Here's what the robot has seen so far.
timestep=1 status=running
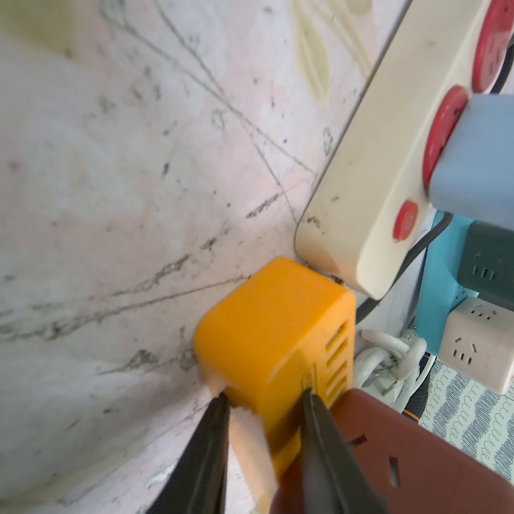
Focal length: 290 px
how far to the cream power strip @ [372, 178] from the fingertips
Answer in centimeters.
8.6 centimeters
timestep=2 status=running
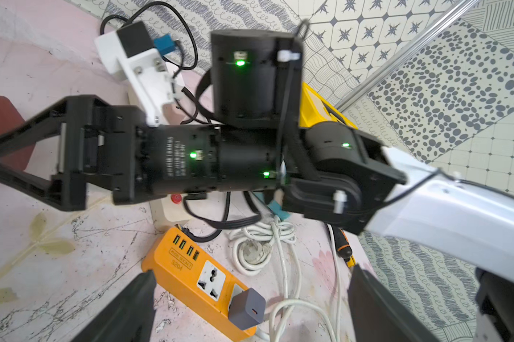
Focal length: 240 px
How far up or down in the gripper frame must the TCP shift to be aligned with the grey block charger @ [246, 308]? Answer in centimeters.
19.0 centimeters down
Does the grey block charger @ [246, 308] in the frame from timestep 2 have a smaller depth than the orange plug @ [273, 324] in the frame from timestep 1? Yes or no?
no
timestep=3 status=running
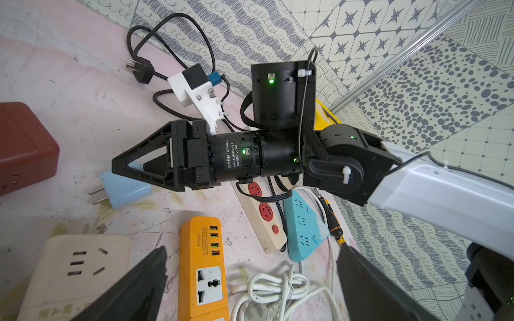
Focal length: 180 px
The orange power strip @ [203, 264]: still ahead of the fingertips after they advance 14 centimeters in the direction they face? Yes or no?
no
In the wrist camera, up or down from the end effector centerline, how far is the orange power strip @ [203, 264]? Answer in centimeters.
12.7 centimeters down
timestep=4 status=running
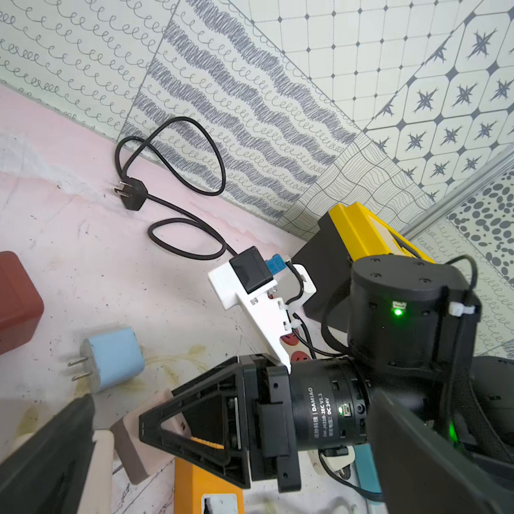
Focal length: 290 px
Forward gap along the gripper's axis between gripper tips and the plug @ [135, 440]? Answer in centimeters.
7.2 centimeters
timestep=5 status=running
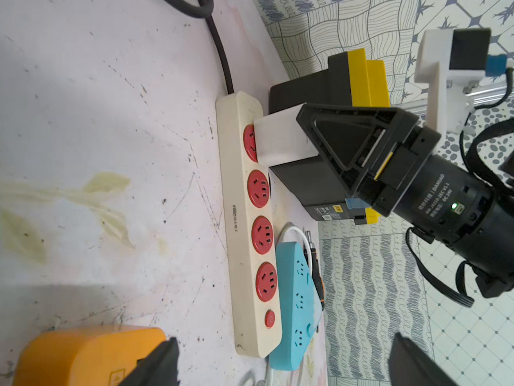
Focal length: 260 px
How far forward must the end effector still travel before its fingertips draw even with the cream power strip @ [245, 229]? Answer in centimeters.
15.7 centimeters
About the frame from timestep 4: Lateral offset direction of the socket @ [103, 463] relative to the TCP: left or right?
left
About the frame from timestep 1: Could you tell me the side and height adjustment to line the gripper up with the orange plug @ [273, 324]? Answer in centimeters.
0.2 centimeters to the right, 3.1 centimeters up
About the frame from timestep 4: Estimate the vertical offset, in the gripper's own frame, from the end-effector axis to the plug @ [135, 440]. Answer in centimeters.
13.2 centimeters down
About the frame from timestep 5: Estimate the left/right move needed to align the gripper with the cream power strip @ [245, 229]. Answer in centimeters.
4.0 centimeters to the left
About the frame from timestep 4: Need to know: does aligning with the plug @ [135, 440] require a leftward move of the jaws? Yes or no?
yes
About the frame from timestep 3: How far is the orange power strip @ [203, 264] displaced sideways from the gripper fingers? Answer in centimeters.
6.2 centimeters to the left
